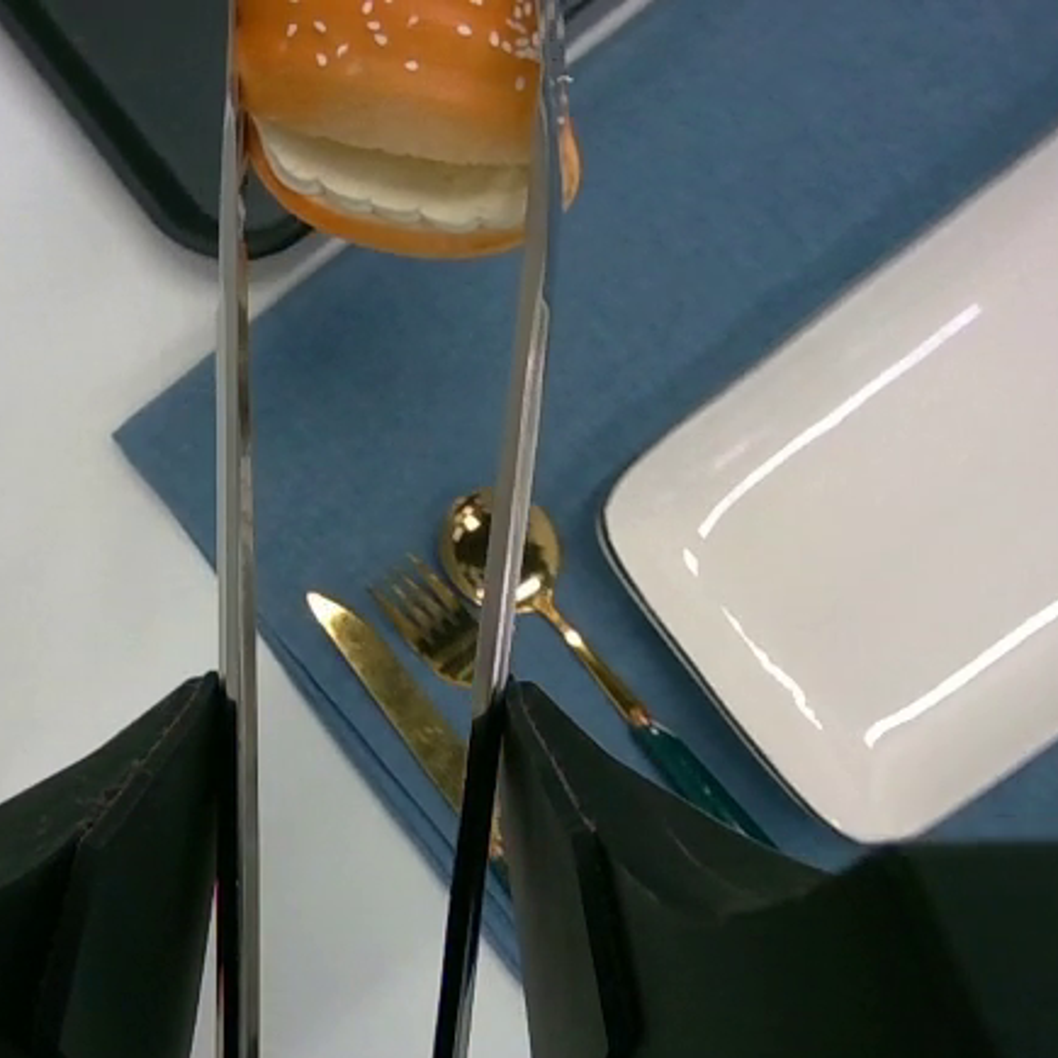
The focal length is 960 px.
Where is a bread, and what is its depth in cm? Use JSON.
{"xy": [390, 108], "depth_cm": 16.2}
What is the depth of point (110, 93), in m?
0.34
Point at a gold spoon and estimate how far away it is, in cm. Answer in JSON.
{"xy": [460, 553], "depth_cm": 33.2}
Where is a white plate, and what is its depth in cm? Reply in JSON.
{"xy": [898, 548], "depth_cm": 30.7}
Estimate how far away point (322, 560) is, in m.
0.35
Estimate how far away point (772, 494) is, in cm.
30.8
